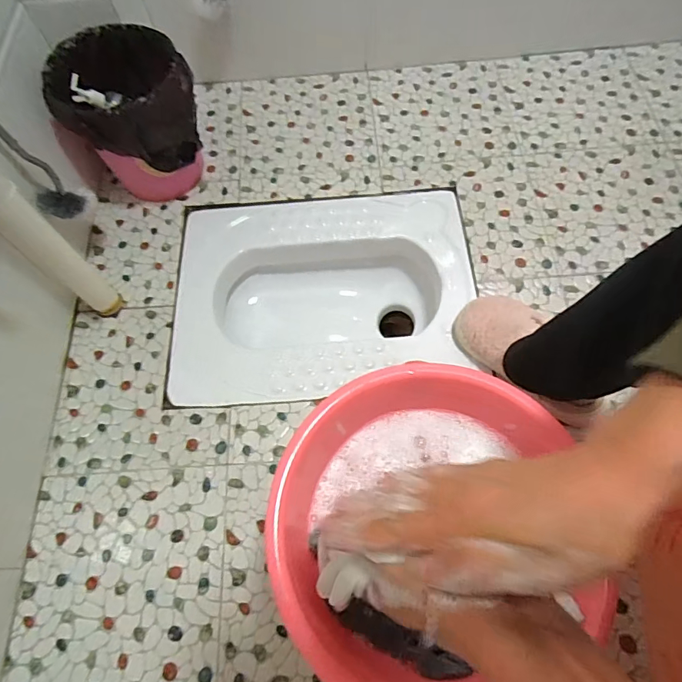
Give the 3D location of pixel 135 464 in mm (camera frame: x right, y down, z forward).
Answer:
(-329, 198, 740)

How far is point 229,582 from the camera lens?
26.07 inches

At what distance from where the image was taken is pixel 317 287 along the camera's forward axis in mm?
992

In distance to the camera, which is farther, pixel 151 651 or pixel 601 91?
pixel 601 91

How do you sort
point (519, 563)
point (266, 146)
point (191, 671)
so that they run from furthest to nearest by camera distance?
point (266, 146)
point (191, 671)
point (519, 563)

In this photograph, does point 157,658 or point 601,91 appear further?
point 601,91

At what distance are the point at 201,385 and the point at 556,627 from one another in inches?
26.11

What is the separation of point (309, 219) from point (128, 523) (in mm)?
626

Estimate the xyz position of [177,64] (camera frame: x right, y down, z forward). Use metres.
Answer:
(-0.281, -0.477, 0.791)

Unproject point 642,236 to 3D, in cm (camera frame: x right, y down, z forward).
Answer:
(56.1, -19.5, 85.9)

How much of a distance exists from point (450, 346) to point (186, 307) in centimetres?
48.8

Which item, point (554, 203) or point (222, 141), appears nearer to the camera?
point (554, 203)

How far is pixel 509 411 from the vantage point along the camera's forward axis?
49.1cm

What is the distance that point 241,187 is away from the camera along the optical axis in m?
0.97

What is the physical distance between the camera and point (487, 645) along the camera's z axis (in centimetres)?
22.9

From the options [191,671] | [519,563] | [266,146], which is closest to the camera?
[519,563]

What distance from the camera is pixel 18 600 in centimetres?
66.2

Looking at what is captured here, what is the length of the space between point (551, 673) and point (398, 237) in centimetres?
78.1

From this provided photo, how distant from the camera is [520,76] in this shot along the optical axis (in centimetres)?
105.0

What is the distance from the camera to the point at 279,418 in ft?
2.50

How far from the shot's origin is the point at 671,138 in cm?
96.3

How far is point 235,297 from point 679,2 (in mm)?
1165

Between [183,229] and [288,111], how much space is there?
374 mm
